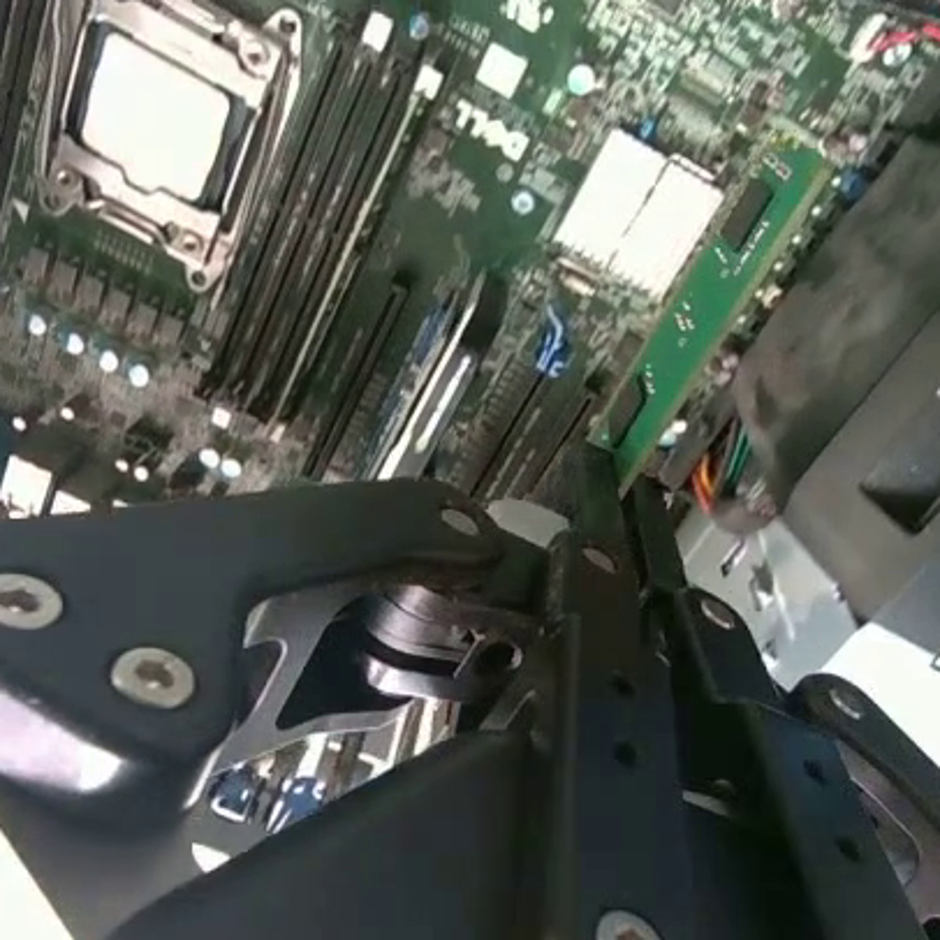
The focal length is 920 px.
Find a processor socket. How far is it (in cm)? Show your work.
Pixel: (177, 98)
Edge pixels: (57, 78), (271, 161)
Apparent size = √((271 − 57)² + (161 − 78)²) = 230 px
Real size ≈ 7.4 cm
Distance = focal length × real size ÷ apparent size = 920 × 7.4 ÷ 230 = 29.6 cm
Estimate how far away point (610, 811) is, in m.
0.08
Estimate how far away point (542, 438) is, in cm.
36.7
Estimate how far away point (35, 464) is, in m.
0.35
